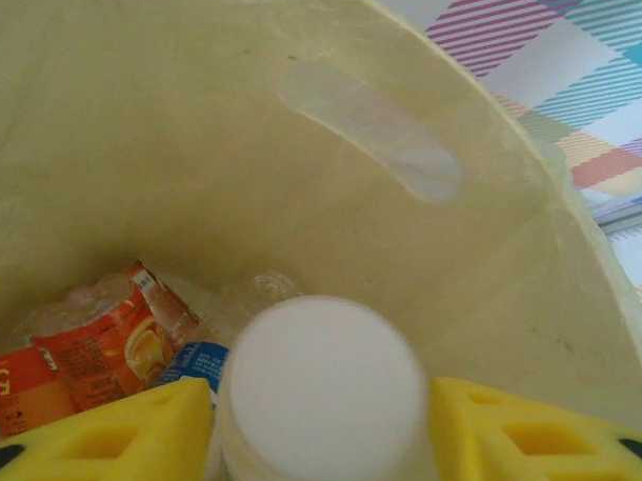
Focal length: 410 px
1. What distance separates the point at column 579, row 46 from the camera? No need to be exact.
14 in
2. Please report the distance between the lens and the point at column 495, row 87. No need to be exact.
16 in
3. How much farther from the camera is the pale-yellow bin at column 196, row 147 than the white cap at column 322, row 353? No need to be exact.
4 in
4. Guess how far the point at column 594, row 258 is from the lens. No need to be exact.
6 in
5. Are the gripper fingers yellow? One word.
Yes
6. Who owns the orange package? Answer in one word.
Unknown
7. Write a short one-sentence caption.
A yellow gripper holds a white-topped object over a pale-yellow container with packaging inside.
